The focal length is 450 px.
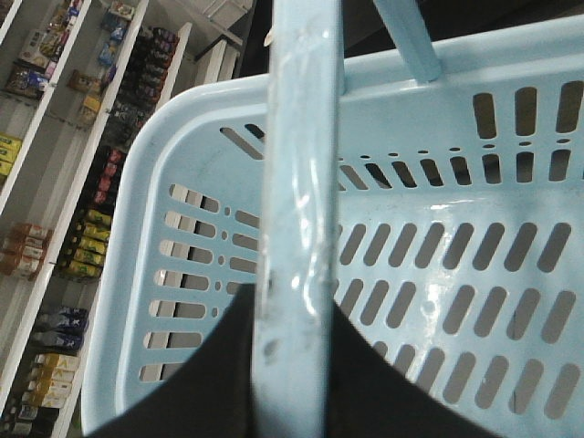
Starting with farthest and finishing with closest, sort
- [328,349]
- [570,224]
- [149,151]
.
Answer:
[570,224]
[149,151]
[328,349]

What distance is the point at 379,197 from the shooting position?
0.329 metres

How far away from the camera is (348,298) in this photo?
0.328m

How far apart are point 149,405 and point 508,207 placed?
273 mm

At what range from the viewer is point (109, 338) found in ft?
0.733

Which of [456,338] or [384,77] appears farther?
[456,338]

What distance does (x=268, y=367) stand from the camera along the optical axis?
80mm

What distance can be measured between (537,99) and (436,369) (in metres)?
0.177

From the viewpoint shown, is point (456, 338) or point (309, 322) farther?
point (456, 338)

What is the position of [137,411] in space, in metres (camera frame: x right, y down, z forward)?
(-0.022, 0.033, 0.070)

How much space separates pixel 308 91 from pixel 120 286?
17.5 centimetres

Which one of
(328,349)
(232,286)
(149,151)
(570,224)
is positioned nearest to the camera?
(328,349)

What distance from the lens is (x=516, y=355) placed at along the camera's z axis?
0.267 metres

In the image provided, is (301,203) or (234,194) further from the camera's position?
(234,194)

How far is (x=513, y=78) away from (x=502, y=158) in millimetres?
75

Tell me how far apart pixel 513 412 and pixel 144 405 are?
10.20 inches

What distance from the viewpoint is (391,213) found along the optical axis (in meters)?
0.326

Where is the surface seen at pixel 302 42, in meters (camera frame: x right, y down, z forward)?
(0.004, -0.032, 0.094)

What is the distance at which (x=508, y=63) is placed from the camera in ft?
0.591

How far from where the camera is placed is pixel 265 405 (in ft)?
0.256

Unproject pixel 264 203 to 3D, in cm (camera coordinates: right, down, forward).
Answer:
(-0.4, 0.1, 9.1)

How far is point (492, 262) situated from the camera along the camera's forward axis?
0.939ft
